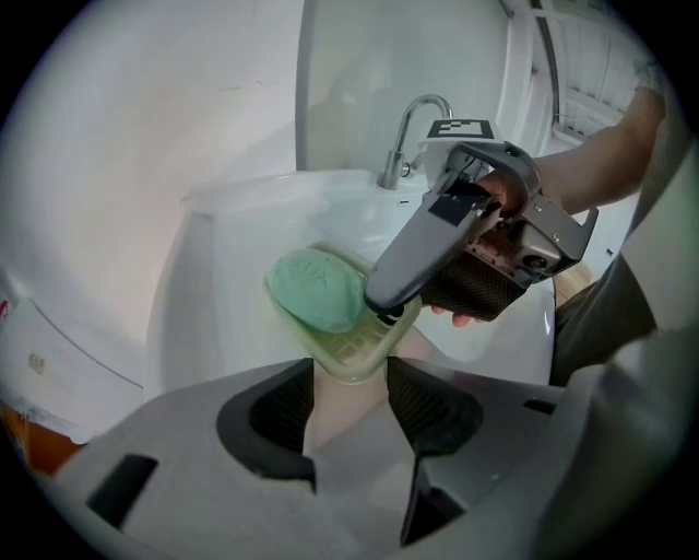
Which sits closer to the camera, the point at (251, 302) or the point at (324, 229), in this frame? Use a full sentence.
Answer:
Of the point at (251, 302) and the point at (324, 229), the camera is closer to the point at (251, 302).
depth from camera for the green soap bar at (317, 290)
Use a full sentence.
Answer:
The range from the camera to the green soap bar at (317, 290) is 11.5 cm.
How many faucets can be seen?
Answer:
One
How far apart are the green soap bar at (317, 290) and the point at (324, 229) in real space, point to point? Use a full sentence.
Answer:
Measured point to point, the green soap bar at (317, 290) and the point at (324, 229) are 24.4 cm apart.
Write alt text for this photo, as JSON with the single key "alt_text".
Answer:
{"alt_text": "Wide-angle view of two grippers by a white sink, with green soap in a pale green dish"}
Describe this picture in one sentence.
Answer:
A bar of green soap sits in a pale green dish over a white sink, while a person holds a grey gripper device next to it and another gripper's jaws show at the bottom.
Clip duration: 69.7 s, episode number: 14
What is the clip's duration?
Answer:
69.7 s
